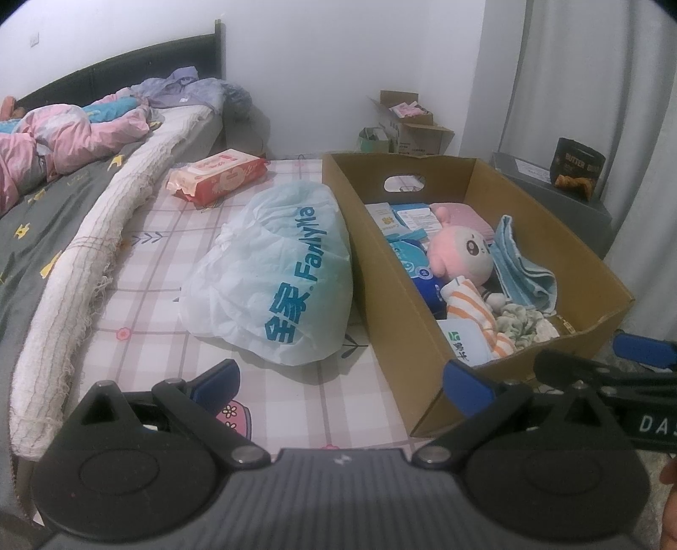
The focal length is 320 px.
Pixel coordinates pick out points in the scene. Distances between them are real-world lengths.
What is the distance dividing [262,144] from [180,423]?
2066mm

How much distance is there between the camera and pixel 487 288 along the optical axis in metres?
0.395

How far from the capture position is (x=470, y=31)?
1116mm

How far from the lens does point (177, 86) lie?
1.240 meters

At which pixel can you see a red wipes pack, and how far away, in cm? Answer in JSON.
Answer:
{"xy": [216, 175], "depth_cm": 51.8}

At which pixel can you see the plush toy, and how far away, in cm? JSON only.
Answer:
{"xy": [460, 253], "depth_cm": 34.9}

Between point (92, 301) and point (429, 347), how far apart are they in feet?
1.316

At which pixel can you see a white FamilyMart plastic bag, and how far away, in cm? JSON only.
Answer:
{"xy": [279, 270], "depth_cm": 26.0}

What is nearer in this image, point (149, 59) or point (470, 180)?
point (470, 180)

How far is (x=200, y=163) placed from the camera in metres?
0.555

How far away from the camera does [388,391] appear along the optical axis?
29.0 cm

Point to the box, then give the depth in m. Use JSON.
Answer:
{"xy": [381, 270], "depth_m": 0.273}

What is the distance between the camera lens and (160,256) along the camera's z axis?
41.5 centimetres

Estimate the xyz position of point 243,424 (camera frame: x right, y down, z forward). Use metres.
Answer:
(-0.093, 0.125, 0.255)

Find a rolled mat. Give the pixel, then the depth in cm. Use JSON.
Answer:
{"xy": [85, 253], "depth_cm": 32.4}

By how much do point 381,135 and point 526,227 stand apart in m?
1.526

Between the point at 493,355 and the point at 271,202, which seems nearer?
the point at 493,355

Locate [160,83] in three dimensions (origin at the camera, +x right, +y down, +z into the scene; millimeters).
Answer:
(-1008, -1106, 1223)

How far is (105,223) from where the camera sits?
37.6 centimetres

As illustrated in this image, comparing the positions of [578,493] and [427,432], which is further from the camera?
[427,432]

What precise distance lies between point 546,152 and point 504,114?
357 mm

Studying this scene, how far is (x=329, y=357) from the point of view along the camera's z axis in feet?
1.034
